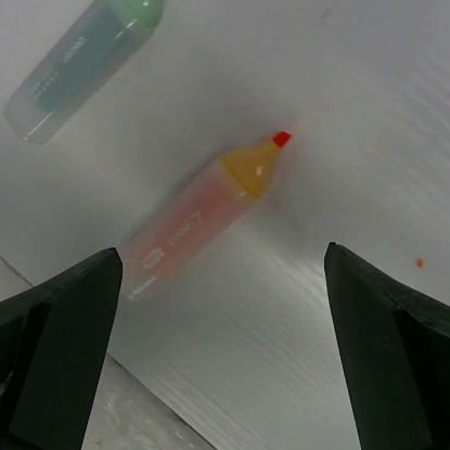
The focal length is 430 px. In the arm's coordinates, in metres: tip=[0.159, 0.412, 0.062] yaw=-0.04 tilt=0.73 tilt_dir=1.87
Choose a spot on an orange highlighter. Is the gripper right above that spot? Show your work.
Orange highlighter: pixel (229, 187)
Going straight down, the gripper lands at: (249, 230)
Gap right in the picture: about -0.007 m
Gap up in the picture: about 0.020 m
Picture right, in the arm's axes = (cos(yaw), sin(yaw)) = (cos(-0.04), sin(-0.04)) = (0.999, -0.040)
Picture up, in the arm's axes = (-sin(yaw), cos(yaw)) = (0.040, 0.999)
Move = gap right * picture right + gap up * picture up = -0.007 * (0.999, -0.040) + 0.020 * (0.040, 0.999) = (-0.006, 0.020) m
New position = tip + move = (0.159, 0.412) + (-0.006, 0.020) = (0.153, 0.432) m
Length of the move = sqrt((-0.006)^2 + 0.020^2) = 0.021 m
Lined up (within 0.02 m)? 0.021 >= 0.02, so no
